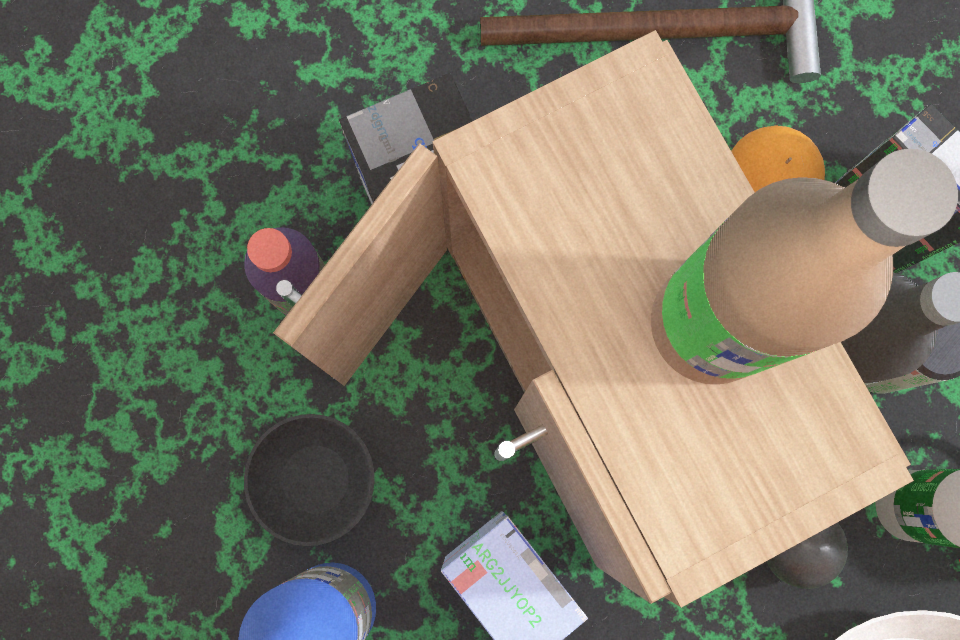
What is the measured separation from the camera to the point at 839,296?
0.434 m

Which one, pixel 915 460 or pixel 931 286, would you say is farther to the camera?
pixel 915 460

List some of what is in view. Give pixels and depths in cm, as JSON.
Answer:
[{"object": "hammer", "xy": [670, 27], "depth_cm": 95.9}]

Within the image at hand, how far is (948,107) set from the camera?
0.974 m

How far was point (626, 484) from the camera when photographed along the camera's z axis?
64.3 cm

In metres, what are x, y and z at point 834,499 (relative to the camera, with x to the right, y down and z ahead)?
(0.211, 0.107, 0.642)

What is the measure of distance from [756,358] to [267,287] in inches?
16.39

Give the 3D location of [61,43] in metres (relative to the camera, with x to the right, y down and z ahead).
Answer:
(-0.379, -0.250, 0.976)

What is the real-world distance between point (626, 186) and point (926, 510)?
14.48 inches

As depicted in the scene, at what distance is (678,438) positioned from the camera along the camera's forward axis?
64.7cm

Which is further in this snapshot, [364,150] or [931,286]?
[364,150]

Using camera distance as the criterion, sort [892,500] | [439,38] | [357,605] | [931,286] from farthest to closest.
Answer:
[439,38]
[892,500]
[357,605]
[931,286]

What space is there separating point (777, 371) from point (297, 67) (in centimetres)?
53.8

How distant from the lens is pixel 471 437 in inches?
36.50

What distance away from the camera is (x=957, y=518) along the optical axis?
0.775 metres

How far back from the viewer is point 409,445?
0.926 metres

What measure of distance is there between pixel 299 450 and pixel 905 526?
502mm

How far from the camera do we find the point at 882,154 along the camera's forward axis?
816 mm
